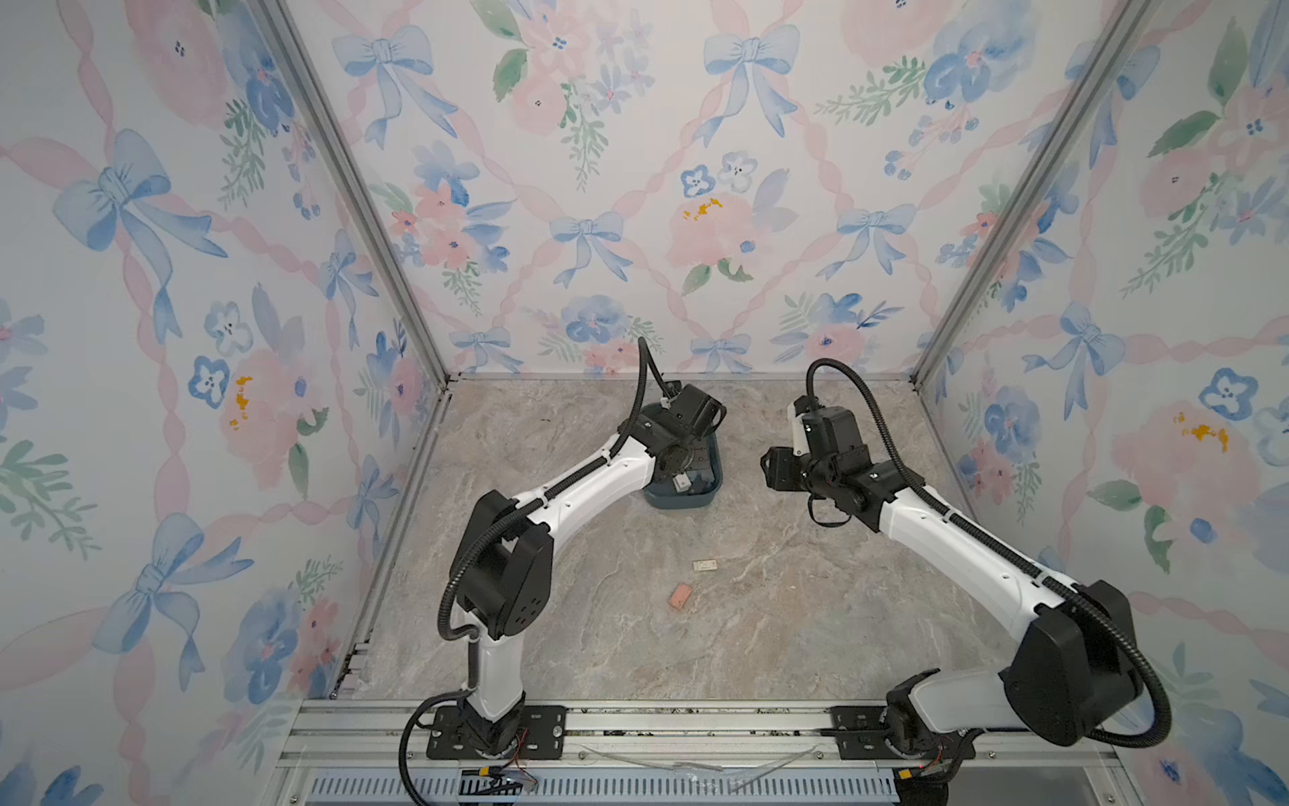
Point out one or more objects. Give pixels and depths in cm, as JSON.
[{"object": "pink eraser", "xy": [681, 591], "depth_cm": 88.9}]
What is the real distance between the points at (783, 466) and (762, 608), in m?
0.283
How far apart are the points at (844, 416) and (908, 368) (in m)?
0.737
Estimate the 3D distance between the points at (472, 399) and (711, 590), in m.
0.705
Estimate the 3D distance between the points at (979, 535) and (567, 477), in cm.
42.7
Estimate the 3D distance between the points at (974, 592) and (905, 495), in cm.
11.7
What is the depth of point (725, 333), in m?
1.171
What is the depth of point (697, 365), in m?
1.245
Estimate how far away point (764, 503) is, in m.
1.009
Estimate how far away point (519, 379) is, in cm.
122.5
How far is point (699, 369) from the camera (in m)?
1.249
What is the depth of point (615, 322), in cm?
114.5
